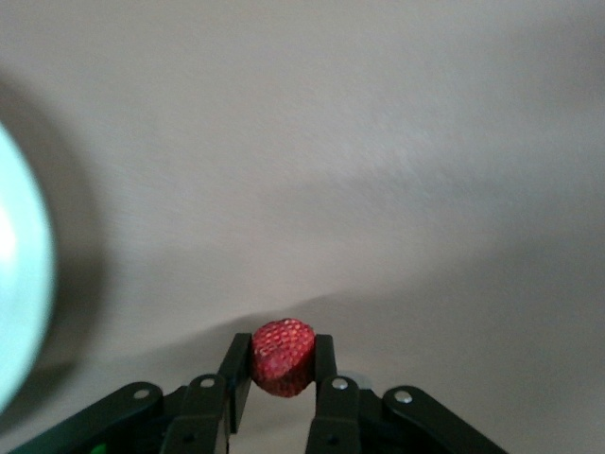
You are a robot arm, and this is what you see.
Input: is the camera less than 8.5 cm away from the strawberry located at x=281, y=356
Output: no
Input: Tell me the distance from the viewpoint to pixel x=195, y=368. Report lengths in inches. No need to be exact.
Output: About 7 in.
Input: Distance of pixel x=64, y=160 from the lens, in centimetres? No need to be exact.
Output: 17 cm or so.
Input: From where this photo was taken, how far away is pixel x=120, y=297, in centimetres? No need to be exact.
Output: 18 cm.
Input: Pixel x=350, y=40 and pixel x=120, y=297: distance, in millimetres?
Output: Straight line: 171 mm.
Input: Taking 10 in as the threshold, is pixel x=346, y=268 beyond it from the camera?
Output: no
